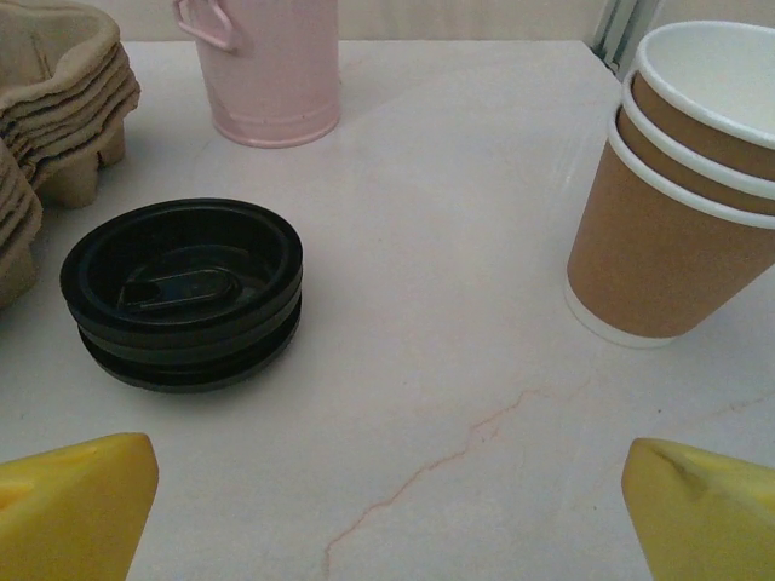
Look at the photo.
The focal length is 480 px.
- the black lids at pixel (x=183, y=294) horizontal offset from tool tip: left: 9 cm
- forward gripper travel left to the black lids at pixel (x=183, y=294): 11 cm
